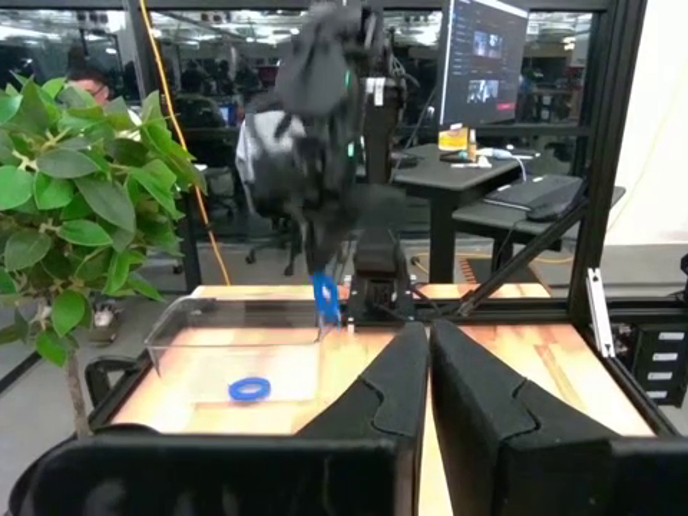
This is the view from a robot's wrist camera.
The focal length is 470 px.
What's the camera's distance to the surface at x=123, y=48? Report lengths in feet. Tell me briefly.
Around 10.7 ft.
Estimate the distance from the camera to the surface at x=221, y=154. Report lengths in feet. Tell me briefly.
Somewhere near 11.7 ft.
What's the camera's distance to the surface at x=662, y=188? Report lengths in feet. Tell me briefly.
Close to 10.4 ft.
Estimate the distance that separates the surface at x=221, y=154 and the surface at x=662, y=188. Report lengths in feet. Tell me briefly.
Around 10.7 ft.
